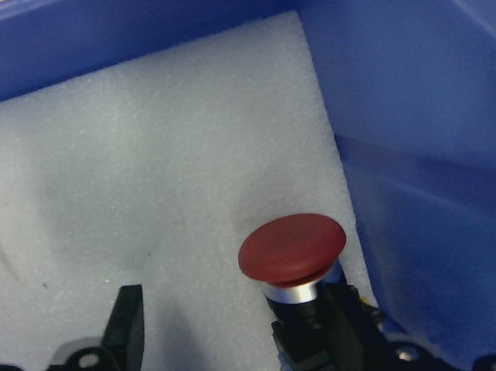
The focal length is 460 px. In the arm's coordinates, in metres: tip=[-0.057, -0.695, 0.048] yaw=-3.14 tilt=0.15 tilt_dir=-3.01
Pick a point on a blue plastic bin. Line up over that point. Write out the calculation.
Blue plastic bin: pixel (407, 24)
Going straight down, the gripper lands at: (219, 282)
Error right in the image ≈ 0.036 m
Error up in the image ≈ 0.090 m
Image right, in the arm's axes = (cos(yaw), sin(yaw)) = (cos(-3.14), sin(-3.14)) = (-1.000, -0.002)
Image up, in the arm's axes = (-sin(yaw), cos(yaw)) = (0.002, -1.000)
Move = error right × image right + error up × image up = 0.036 × (-1.000, -0.002) + 0.090 × (0.002, -1.000) = (-0.036, -0.090) m
Goal = tip + move = (-0.057, -0.695) + (-0.036, -0.090) = (-0.093, -0.785) m
Distance to move = √((-0.036)² + (-0.090)²) = 0.097 m
Lined up before the move (within 0.02 m)? 0.097 ≥ 0.02, so no
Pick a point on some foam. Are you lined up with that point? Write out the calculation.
Foam: pixel (130, 172)
Going straight down, the gripper lands at: (219, 282)
Error right in the image ≈ -0.033 m
Error up in the image ≈ 0.045 m
Image right, in the arm's axes = (cos(yaw), sin(yaw)) = (cos(-3.14), sin(-3.14)) = (-1.000, -0.002)
Image up, in the arm's axes = (-sin(yaw), cos(yaw)) = (0.002, -1.000)
Move = error right × image right + error up × image up = -0.033 × (-1.000, -0.002) + 0.045 × (0.002, -1.000) = (0.033, -0.045) m
Goal = tip + move = (-0.057, -0.695) + (0.033, -0.045) = (-0.024, -0.740) m
Distance to move = √(0.033² + (-0.045)²) = 0.056 m
Lined up (within 0.02 m)? 0.056 ≥ 0.02, so no
